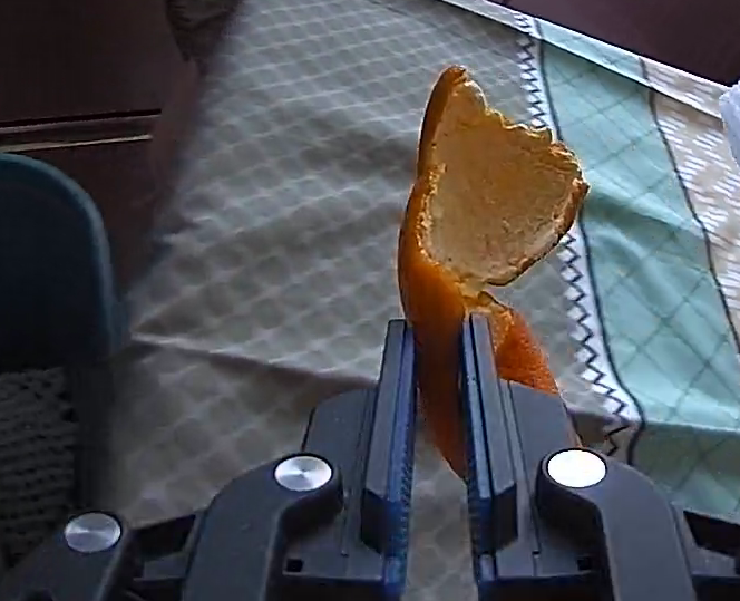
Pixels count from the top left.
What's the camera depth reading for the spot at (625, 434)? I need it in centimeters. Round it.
Roughly 23 cm.

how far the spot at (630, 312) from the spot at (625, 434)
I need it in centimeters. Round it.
They're about 7 cm apart.

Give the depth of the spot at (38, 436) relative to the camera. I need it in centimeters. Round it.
It's roughly 31 cm from the lens.

